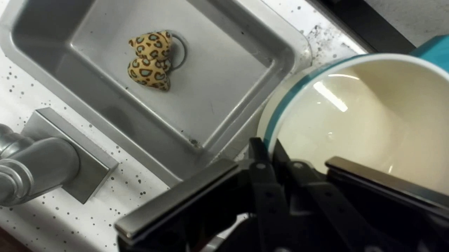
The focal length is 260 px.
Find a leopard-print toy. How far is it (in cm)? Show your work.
Location: (151, 61)
Edges: (148, 86), (151, 32)
Apparent size = √((151 − 148)² + (86 − 32)²) = 54 px
True size ≈ 6.0 cm
Depth = focal length × true size ÷ apparent size = 260 × 6.0 ÷ 54 = 28.9 cm
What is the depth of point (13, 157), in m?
0.206
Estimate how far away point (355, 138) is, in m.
0.205
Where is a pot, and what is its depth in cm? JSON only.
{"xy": [354, 123], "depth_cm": 20.3}
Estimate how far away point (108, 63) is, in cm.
33.1
